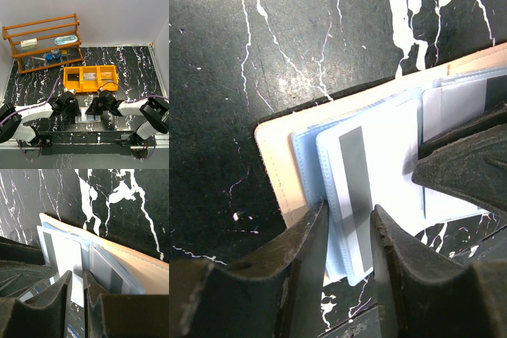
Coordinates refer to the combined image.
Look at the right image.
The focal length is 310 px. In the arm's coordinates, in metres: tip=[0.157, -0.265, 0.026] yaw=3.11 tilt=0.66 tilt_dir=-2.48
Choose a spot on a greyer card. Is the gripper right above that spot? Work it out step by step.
Greyer card: at (471, 97)
Going straight down, the gripper lands at: (347, 208)
Gap right in the picture ≈ 0.073 m
Gap up in the picture ≈ 0.046 m
Picture right, in the arm's axes = (cos(yaw), sin(yaw)) = (cos(3.11), sin(3.11)) = (-1.000, 0.032)
Picture up, in the arm's axes = (-sin(yaw), cos(yaw)) = (-0.032, -1.000)
Move = gap right × picture right + gap up × picture up = 0.073 × (-1.000, 0.032) + 0.046 × (-0.032, -1.000) = (-0.074, -0.044) m
Target = tip + move = (0.157, -0.265) + (-0.074, -0.044) = (0.083, -0.309) m
Distance to move = √((-0.074)² + (-0.044)²) = 0.086 m
Lined up (within 0.02 m)? 0.086 ≥ 0.02, so no
